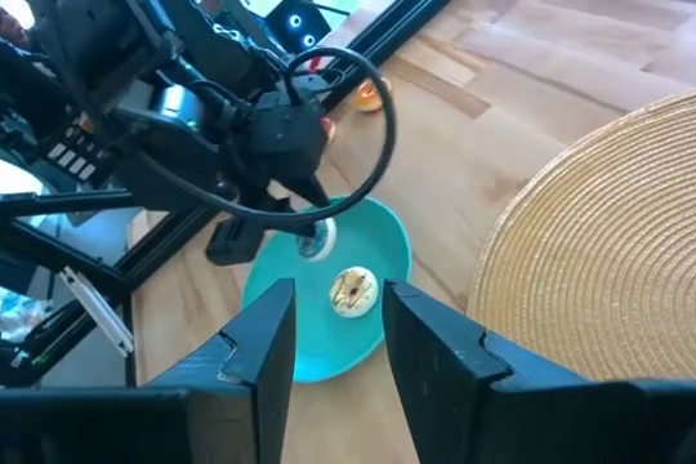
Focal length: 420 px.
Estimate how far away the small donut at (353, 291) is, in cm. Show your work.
Real size ≈ 4.7 cm
Edges: (354, 267), (354, 317)
Size in the image = 317 − 267 = 50 px
Depth = focal length × real size / size in the image = 420 × 4.7 / 50 = 39.5 cm
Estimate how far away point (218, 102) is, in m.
0.310
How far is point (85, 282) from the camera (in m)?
0.596
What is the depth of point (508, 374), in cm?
6.1
